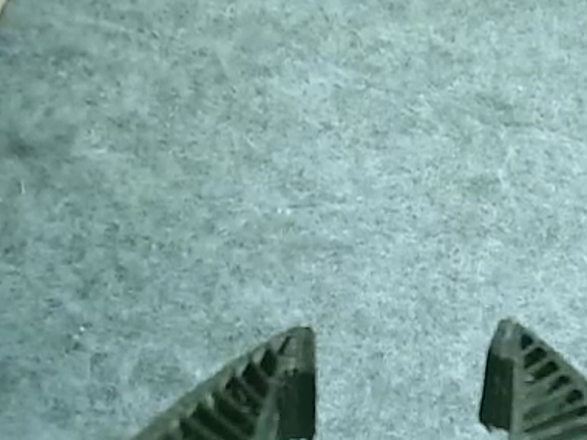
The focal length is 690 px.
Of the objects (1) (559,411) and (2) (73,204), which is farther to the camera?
(2) (73,204)

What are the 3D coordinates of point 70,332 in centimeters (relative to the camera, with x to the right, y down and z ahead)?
(-6.0, 3.1, 19.9)

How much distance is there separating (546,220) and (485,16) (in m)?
0.08

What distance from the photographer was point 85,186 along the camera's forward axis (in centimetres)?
21.3

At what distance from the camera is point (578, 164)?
0.24 m

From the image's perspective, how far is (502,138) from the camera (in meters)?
0.24

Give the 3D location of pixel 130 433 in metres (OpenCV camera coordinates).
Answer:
(-0.043, 0.057, 0.192)

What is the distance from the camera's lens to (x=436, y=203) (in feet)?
0.74

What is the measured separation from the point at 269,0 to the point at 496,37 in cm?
8.4

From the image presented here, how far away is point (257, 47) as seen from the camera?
236mm

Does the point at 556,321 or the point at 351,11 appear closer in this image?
the point at 556,321

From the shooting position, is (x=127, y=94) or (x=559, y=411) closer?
(x=559, y=411)

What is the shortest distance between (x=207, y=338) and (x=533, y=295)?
0.10m

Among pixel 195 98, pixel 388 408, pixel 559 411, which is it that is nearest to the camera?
pixel 559 411

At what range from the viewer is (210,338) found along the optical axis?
20.3 cm

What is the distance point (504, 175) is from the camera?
23.3 centimetres

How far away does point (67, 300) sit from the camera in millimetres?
202

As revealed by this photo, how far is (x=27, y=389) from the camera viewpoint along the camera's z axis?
19.3 centimetres

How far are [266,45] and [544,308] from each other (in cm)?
12.7

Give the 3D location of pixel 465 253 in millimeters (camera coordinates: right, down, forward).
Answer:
(56, 11, 221)

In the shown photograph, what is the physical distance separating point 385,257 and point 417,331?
0.03 meters

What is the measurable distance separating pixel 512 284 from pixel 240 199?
91 mm

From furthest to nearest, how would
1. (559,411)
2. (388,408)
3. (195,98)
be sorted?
(195,98), (388,408), (559,411)
